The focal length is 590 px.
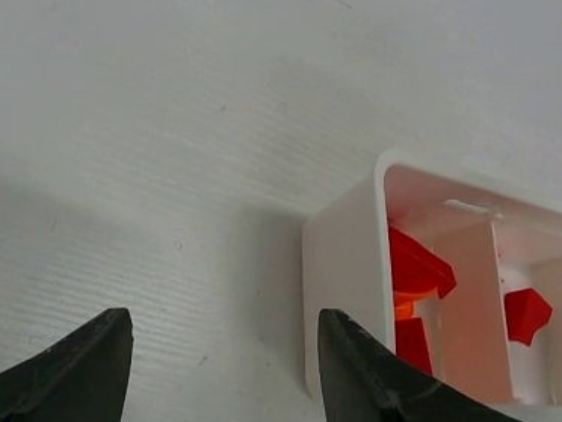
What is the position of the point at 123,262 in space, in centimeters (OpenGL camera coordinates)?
(-5.8, -1.9, -21.5)

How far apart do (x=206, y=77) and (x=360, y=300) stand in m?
0.12

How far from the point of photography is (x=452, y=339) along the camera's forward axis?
0.28 metres

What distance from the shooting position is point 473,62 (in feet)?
1.27

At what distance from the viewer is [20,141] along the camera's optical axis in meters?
0.21

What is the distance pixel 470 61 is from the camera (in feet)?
1.26

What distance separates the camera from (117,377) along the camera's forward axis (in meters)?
0.13

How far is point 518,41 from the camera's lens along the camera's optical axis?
16.80 inches

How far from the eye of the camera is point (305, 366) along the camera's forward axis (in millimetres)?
238

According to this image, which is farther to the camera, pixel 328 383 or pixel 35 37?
pixel 35 37

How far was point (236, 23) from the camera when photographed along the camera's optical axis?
11.16 inches

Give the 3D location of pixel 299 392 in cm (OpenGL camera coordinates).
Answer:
(0.8, -7.5, -23.9)

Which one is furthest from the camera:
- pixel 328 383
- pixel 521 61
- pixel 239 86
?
pixel 521 61

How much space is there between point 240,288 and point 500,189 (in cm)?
11.6

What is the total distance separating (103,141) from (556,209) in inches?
7.85

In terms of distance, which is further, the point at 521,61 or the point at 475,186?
the point at 521,61

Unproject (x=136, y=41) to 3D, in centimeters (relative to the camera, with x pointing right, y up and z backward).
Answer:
(-6.0, 7.0, -24.9)

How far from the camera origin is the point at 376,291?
20.0 cm

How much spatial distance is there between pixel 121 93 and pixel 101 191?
0.04m

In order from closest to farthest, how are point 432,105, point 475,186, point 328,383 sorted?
point 328,383 < point 475,186 < point 432,105

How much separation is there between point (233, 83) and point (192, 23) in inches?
1.26

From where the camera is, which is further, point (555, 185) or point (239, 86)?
point (555, 185)

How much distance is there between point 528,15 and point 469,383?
297 mm
